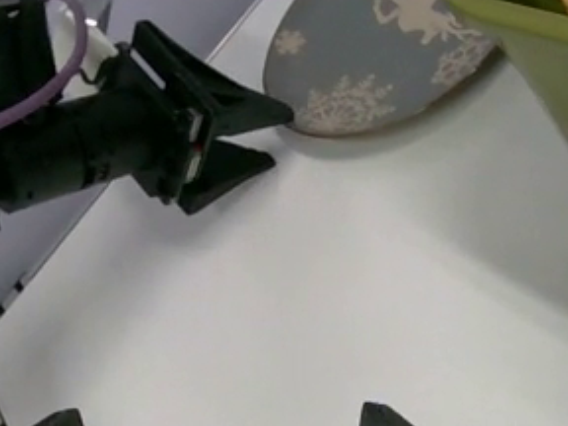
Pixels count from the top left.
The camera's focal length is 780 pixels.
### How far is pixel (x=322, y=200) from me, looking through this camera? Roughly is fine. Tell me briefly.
The range from the camera to pixel (x=322, y=200) is 54 cm.

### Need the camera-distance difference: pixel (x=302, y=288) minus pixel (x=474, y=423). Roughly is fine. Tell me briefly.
The distance from the camera to pixel (x=302, y=288) exceeds that to pixel (x=474, y=423) by 12 cm.

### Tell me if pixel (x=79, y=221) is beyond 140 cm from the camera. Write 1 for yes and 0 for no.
0

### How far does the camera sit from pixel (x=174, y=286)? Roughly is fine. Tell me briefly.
Looking through the camera, pixel (x=174, y=286) is about 58 cm away.

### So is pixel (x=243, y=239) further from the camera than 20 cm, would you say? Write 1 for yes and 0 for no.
1

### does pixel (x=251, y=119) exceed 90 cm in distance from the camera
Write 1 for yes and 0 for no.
0

